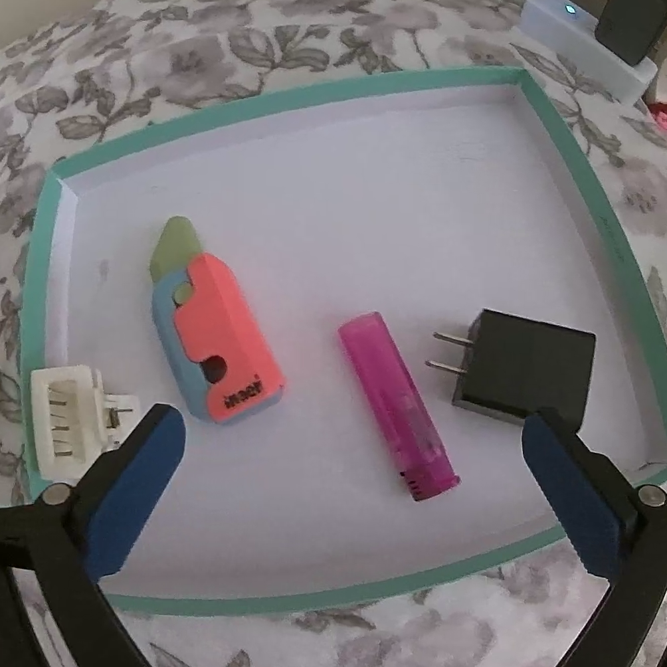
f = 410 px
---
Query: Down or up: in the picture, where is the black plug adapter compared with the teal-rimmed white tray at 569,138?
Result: Down
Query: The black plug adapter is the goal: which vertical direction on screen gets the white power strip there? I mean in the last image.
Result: Down
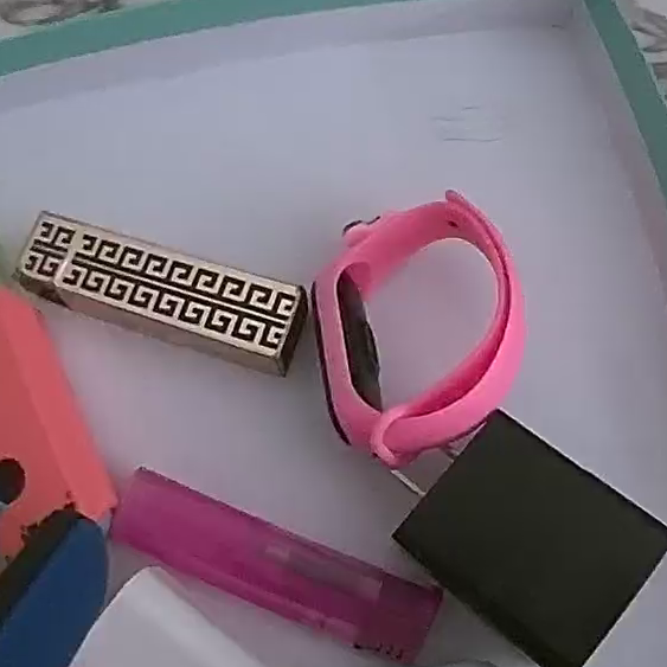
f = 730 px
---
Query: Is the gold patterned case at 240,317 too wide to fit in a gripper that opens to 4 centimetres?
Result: No
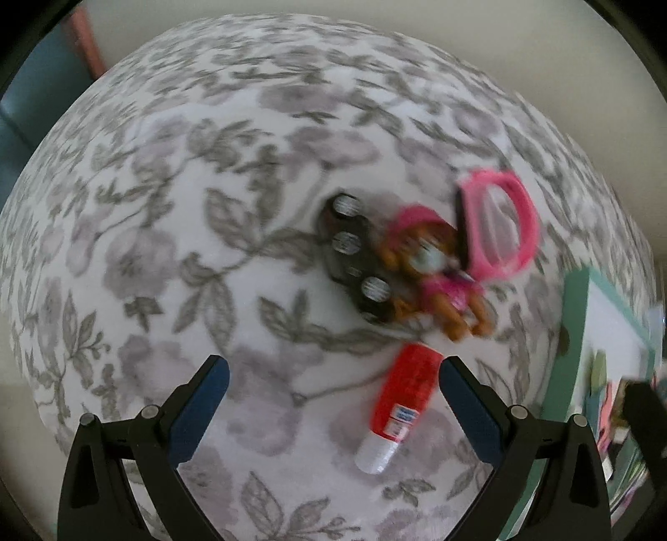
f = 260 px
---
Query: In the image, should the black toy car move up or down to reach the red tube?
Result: Down
